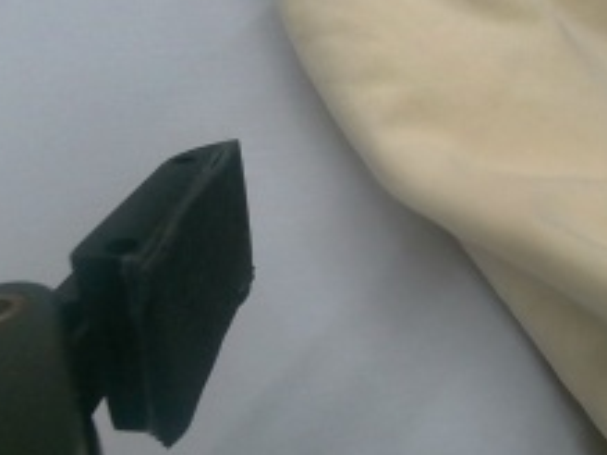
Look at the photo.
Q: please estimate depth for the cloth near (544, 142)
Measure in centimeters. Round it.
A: 16
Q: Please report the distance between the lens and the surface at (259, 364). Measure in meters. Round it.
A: 0.16
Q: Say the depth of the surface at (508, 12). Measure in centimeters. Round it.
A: 17
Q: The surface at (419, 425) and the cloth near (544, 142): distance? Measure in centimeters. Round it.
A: 8
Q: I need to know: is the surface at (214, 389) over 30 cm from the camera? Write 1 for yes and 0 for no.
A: 0
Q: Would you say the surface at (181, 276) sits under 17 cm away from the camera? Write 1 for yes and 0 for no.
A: 1
